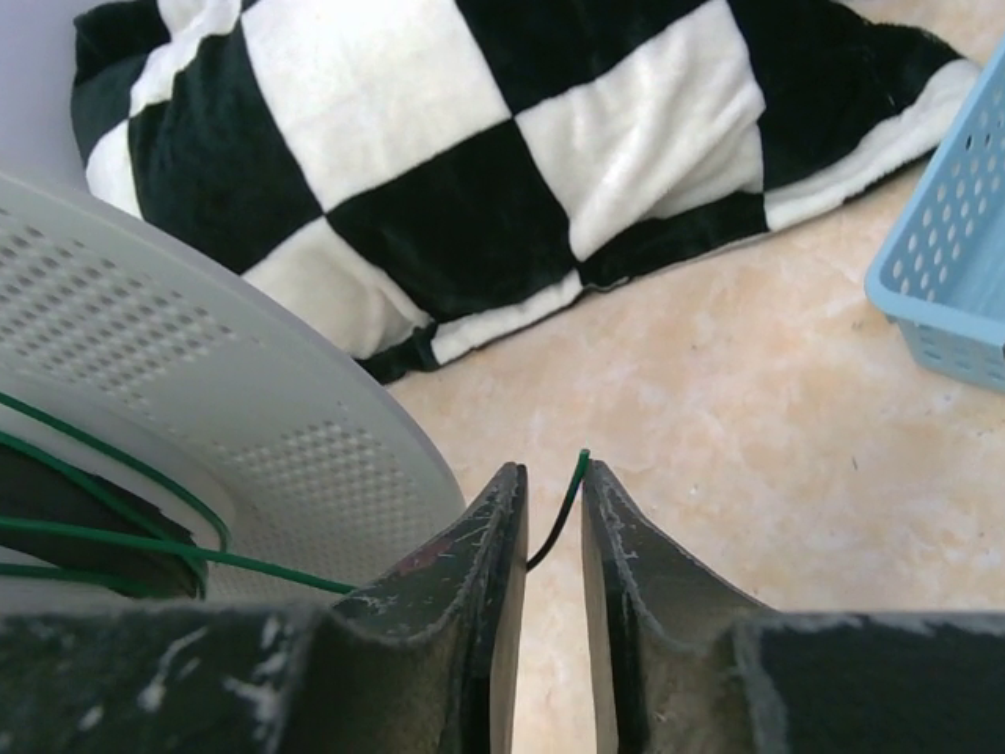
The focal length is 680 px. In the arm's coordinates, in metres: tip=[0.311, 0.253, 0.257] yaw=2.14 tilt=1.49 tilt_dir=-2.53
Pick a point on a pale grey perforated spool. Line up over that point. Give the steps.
Pale grey perforated spool: at (62, 299)
Spot straight below the gripper: (825, 676)
Error right in the image: about -0.037 m
Error up in the image: about 0.003 m
Image right, in the arm's axes = (cos(yaw), sin(yaw)) = (cos(2.14), sin(2.14)) = (-0.539, 0.842)
Image up, in the arm's axes = (-sin(yaw), cos(yaw)) = (-0.842, -0.539)
Move = error right * image right + error up * image up = -0.037 * (-0.539, 0.842) + 0.003 * (-0.842, -0.539) = (0.017, -0.033) m
Target = tip + move = (0.311, 0.253) + (0.017, -0.033) = (0.328, 0.220) m
Distance to move = sqrt(0.017^2 + (-0.033)^2) = 0.037 m
Lined up to begin with (within 0.02 m)? 0.037 >= 0.02, so no
